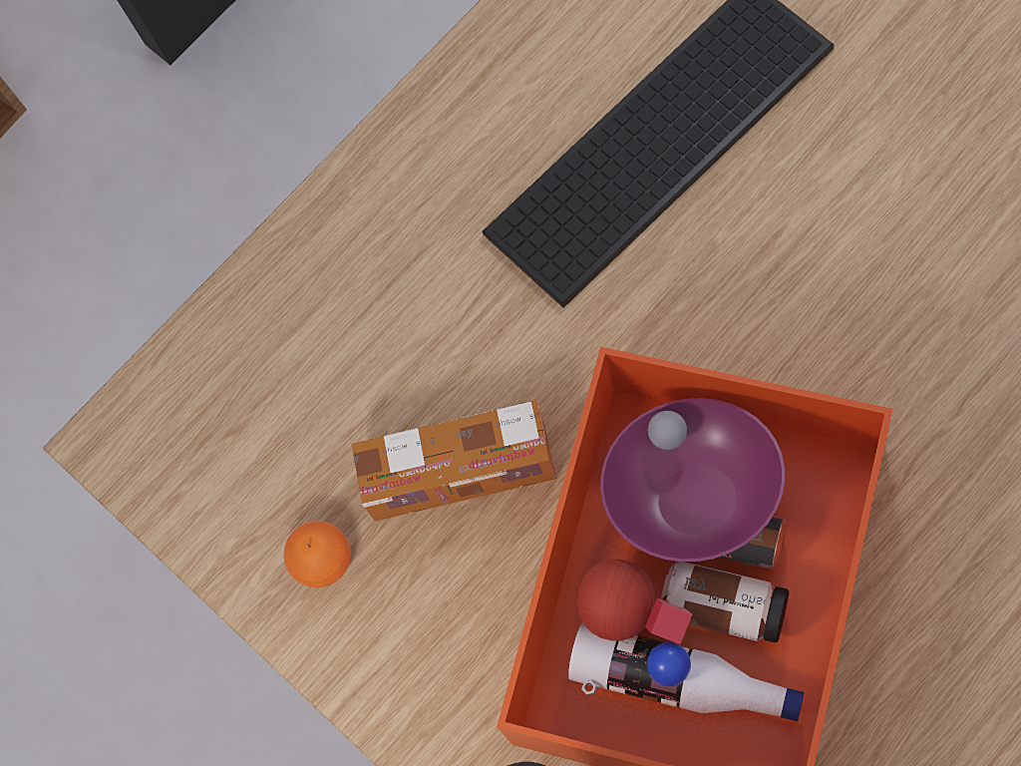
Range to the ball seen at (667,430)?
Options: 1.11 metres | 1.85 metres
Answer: 1.85 metres
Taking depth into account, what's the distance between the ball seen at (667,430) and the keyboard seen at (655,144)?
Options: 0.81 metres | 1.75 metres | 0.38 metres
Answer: 0.38 metres
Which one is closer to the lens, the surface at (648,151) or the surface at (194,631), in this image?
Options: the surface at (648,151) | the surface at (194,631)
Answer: the surface at (648,151)
